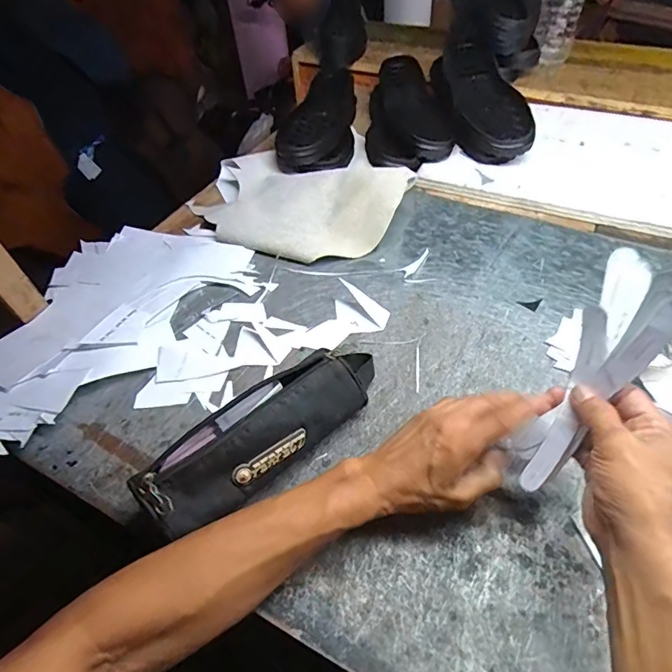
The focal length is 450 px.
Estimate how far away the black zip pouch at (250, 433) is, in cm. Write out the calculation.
Edges: (153, 522), (364, 352)
Actual span ≈ 25.4 cm
Apparent span = √((364 − 153)² + (522 − 352)²) = 271 px
Distance from the camera = focal length × actual span / apparent span = 450 × 25.4 / 271 = 42.2 cm
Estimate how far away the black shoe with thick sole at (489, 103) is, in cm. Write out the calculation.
Edges: (453, 44), (507, 162)
Actual span ≈ 23.4 cm
Apparent span = √((507 − 453)² + (162 − 44)²) = 130 px
Distance from the camera = focal length × actual span / apparent span = 450 × 23.4 / 130 = 81.0 cm
